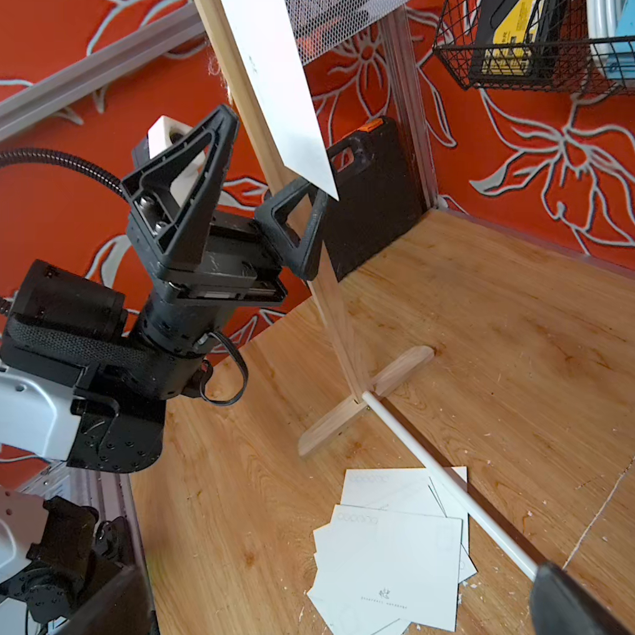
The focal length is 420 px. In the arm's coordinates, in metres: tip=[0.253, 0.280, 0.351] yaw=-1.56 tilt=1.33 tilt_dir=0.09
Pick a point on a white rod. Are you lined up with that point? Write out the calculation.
White rod: at (465, 496)
Spot straight below the gripper: below the image
Gap right in the image ≈ 0.030 m
Gap up in the image ≈ 0.192 m
Image right, in the arm's axes = (cos(yaw), sin(yaw)) = (cos(-1.56), sin(-1.56)) = (0.011, -1.000)
Image up, in the arm's axes = (-sin(yaw), cos(yaw)) = (1.000, 0.011)
Move = gap right · image right + gap up · image up = 0.030 · (0.011, -1.000) + 0.192 · (1.000, 0.011) = (0.192, -0.028) m
New position = tip + move = (0.253, 0.280) + (0.192, -0.028) = (0.445, 0.252) m
Distance to move = √(0.192² + (-0.028)²) = 0.194 m
Lined up (within 0.02 m)? 0.194 ≥ 0.02, so no
